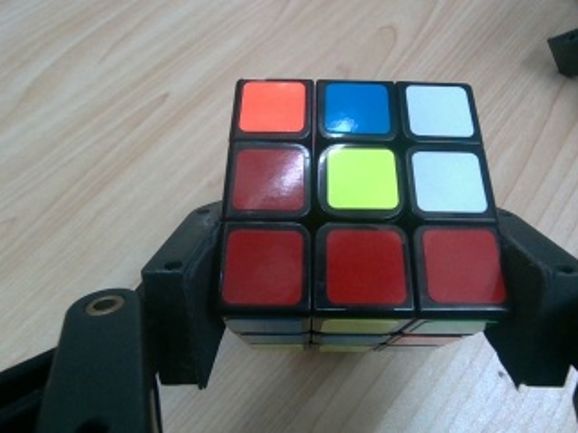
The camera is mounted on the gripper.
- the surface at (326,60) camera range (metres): 0.213
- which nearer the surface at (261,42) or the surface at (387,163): surface at (387,163)
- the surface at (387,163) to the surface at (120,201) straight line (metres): 0.136
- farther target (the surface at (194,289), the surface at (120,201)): surface at (120,201)
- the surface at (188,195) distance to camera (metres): 0.182
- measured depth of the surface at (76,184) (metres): 0.188
